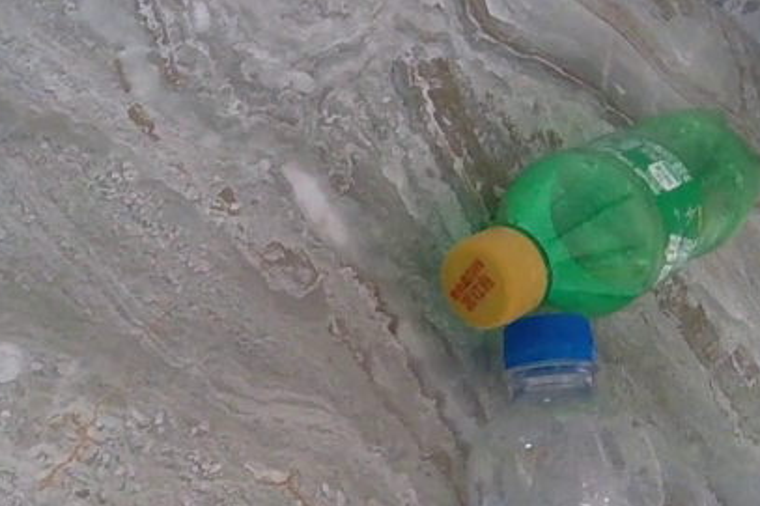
Which of these is longer in real life, the green bottle located at (607, 215) or the yellow screw cap located at (495, 271)?
(1) the green bottle
(2) the yellow screw cap
(1) the green bottle
With respect to the yellow screw cap located at (495, 271), what is the relative position of the green bottle located at (607, 215) along the camera's left/right, up/down and forward/back axes?
(1) left 4.1 centimetres / up 2.0 centimetres / forward 1.3 centimetres
(2) right 4.1 centimetres / up 2.0 centimetres / forward 1.3 centimetres
(2) right 4.1 centimetres / up 2.0 centimetres / forward 1.3 centimetres
